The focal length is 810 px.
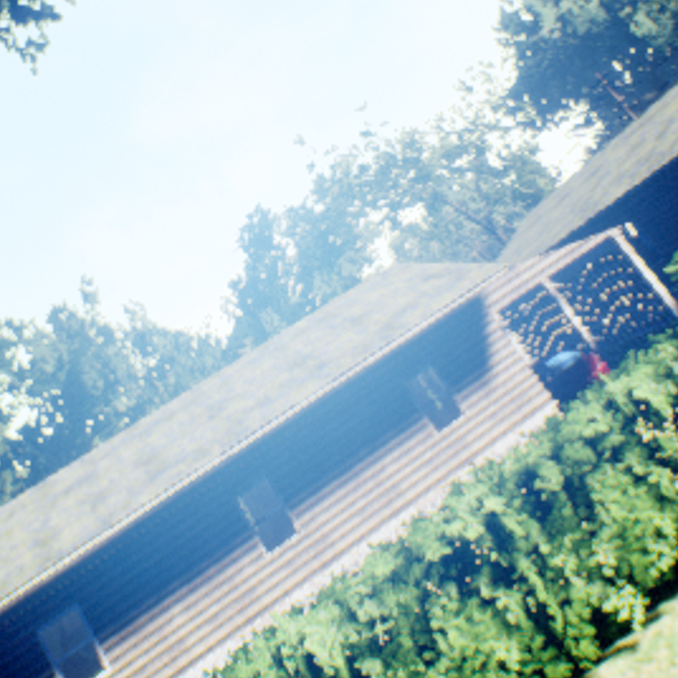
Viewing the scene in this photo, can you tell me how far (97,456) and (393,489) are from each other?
8.62 metres

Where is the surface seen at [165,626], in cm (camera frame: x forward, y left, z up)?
(1924, 394, -611)

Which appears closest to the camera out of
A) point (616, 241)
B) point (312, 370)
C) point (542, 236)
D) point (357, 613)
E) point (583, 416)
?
point (357, 613)

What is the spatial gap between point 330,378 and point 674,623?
10.6 m

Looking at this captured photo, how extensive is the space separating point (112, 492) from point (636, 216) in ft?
63.4

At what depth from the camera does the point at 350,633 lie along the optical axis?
9862mm

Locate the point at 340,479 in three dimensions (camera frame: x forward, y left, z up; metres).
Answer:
(20.57, 0.08, -3.16)

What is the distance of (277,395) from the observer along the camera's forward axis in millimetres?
20557

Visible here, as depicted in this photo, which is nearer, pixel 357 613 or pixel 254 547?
pixel 357 613

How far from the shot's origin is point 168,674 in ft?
62.6

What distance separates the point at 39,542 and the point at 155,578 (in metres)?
2.82

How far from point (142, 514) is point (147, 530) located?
0.35 meters

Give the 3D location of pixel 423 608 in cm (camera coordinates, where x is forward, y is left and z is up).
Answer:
(995, -87, -286)

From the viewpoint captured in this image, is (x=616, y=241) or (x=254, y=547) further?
(x=616, y=241)

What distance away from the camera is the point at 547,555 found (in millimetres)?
10579

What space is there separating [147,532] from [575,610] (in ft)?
38.6

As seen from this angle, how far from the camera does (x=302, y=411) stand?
20.7 metres

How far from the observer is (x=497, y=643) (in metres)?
10.0

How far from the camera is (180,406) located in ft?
79.2

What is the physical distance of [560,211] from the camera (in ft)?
113

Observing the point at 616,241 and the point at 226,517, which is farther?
the point at 616,241

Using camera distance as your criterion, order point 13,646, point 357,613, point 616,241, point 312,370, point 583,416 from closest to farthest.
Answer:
point 357,613 < point 583,416 < point 13,646 < point 312,370 < point 616,241

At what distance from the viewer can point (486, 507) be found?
10.2 meters
